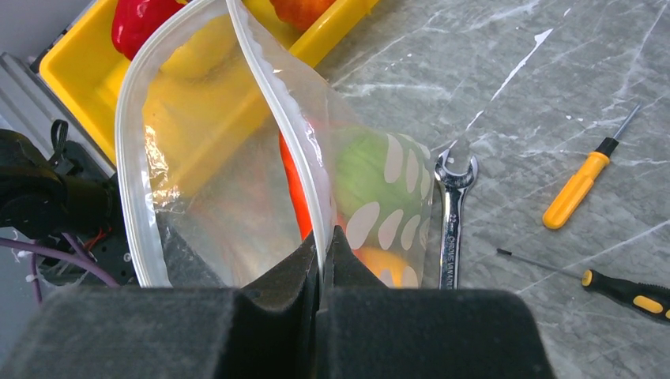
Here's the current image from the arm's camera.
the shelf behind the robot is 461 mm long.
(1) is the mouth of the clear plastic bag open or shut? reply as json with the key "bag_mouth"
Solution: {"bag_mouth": "open"}
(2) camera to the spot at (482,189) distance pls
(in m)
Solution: It's roughly 0.339 meters from the lens.
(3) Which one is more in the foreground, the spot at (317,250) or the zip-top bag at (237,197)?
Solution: It's the spot at (317,250).
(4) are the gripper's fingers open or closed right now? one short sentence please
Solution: the gripper is closed, with its fingers together on the edge of the bag.
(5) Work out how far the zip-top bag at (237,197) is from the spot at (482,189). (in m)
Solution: 0.261 meters
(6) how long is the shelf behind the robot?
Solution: 461 mm long
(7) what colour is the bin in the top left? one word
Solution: yellow
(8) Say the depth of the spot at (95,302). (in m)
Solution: It's about 0.033 meters away.
